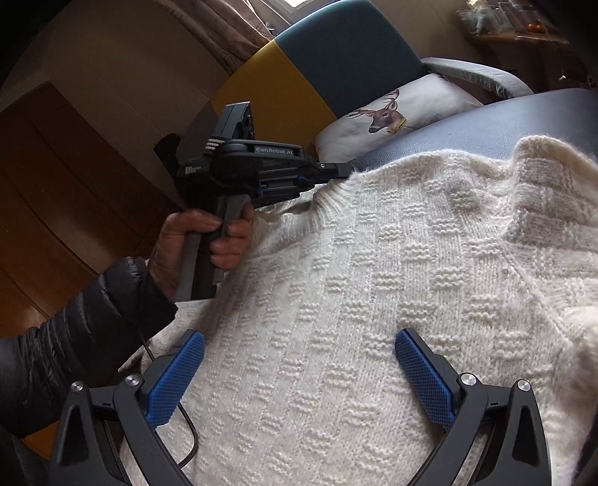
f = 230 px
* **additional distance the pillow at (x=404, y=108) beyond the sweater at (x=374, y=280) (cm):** 29.5
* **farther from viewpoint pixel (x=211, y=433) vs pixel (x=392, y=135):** pixel (x=392, y=135)
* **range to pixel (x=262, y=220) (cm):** 28.9
